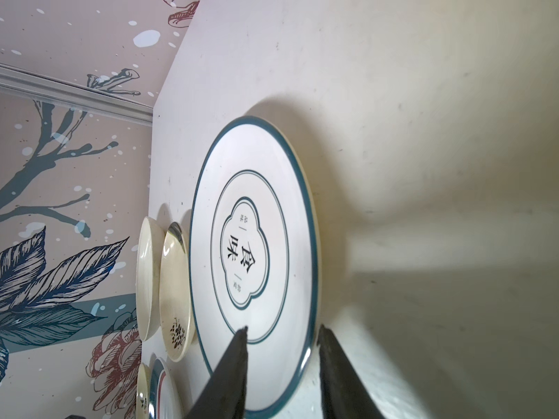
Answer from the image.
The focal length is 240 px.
<question>Estimate depth: the point at (134, 153). Report lengths in cm.</question>
<answer>About 66 centimeters.</answer>
<question>Estimate depth: the point at (443, 232). Report lengths in cm.</question>
<answer>About 8 centimeters.</answer>
<question>Estimate depth: the point at (258, 342). Report lengths in cm.</question>
<answer>About 15 centimeters.</answer>
<question>Estimate depth: the point at (397, 278). Report lengths in cm.</question>
<answer>About 9 centimeters.</answer>
